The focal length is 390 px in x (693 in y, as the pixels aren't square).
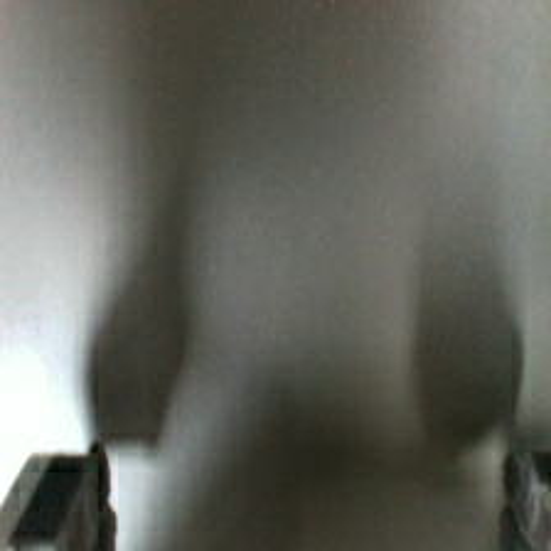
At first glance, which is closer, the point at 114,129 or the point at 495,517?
the point at 114,129

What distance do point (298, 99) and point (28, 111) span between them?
52mm

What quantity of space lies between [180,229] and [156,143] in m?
0.011

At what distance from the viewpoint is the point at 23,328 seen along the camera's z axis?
0.276 ft

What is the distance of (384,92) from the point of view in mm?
76

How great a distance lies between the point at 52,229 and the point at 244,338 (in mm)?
41

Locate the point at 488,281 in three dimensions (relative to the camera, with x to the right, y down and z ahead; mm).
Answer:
(46, 1, 85)

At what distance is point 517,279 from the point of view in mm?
85

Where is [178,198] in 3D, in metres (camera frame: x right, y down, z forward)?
(-0.021, -0.008, 0.080)

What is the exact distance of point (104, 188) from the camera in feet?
0.258

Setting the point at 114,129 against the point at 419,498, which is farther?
the point at 419,498

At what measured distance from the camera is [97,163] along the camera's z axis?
0.078 meters

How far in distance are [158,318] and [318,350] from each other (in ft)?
0.117

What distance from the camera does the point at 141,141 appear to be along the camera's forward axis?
7.7 centimetres

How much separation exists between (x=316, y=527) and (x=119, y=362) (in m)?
0.052

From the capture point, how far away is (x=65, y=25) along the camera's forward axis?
72 millimetres

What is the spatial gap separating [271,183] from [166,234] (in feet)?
0.075

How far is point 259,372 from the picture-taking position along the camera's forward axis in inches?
3.49

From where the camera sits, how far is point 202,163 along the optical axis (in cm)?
7.8

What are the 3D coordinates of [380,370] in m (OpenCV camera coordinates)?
(0.023, 0.013, 0.089)
